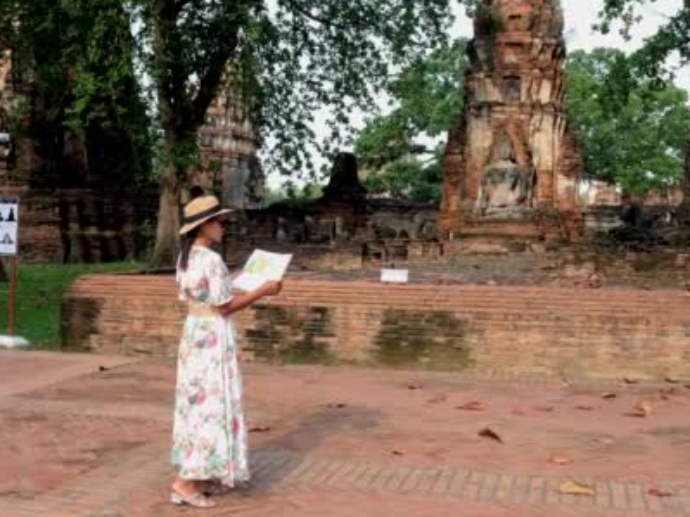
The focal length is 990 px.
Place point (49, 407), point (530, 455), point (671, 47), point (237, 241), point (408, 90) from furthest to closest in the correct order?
point (237, 241) → point (408, 90) → point (671, 47) → point (49, 407) → point (530, 455)

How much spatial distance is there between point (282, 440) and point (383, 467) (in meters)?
0.97

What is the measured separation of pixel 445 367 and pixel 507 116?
46.7 ft

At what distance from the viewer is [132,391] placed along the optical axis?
8.19m

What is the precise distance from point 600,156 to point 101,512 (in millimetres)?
43865

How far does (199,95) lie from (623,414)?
35.5 ft

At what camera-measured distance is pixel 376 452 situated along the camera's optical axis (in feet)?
20.2

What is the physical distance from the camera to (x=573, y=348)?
8.95 metres

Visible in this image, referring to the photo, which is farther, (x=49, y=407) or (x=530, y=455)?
(x=49, y=407)

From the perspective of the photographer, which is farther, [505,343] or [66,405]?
[505,343]

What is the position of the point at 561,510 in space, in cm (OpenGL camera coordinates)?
(106, -124, -493)

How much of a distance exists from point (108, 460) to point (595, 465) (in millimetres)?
2867

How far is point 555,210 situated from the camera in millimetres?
22431

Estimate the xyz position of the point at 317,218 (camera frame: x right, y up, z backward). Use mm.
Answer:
(-804, 1155, -28836)

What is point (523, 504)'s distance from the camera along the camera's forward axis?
16.5 feet

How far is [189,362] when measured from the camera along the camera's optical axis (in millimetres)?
5008

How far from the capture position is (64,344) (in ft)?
34.8

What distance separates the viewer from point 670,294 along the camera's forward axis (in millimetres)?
9003

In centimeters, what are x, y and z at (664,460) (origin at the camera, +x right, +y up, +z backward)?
(192, -121, -602)

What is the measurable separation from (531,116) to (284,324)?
1427cm

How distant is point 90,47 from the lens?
14.5 metres

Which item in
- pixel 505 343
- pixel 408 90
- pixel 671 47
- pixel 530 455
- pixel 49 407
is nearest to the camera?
pixel 530 455

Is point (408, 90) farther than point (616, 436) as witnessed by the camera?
Yes
